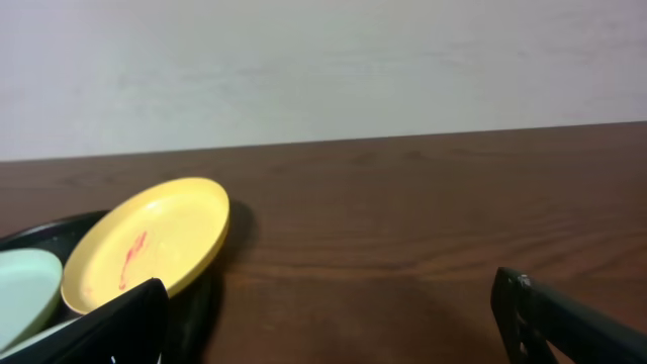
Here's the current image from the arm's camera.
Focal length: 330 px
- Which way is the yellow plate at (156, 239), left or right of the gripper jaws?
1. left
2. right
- 1
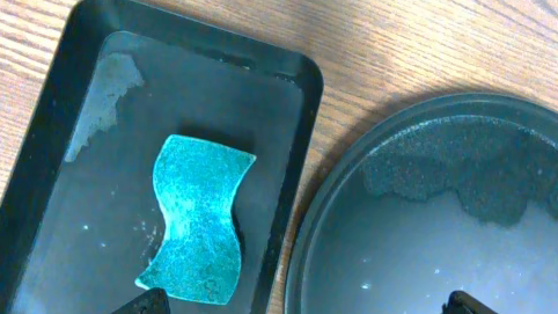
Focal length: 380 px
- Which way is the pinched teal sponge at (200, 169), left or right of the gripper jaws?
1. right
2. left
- 2
